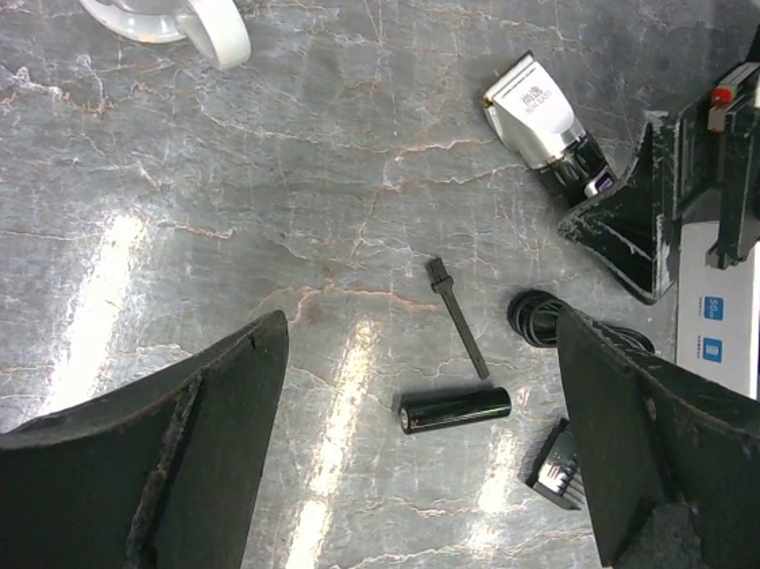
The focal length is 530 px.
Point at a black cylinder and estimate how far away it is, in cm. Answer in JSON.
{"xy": [481, 405], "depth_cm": 31.2}
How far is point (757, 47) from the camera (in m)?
0.261
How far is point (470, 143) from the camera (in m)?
0.321
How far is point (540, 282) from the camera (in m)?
0.343
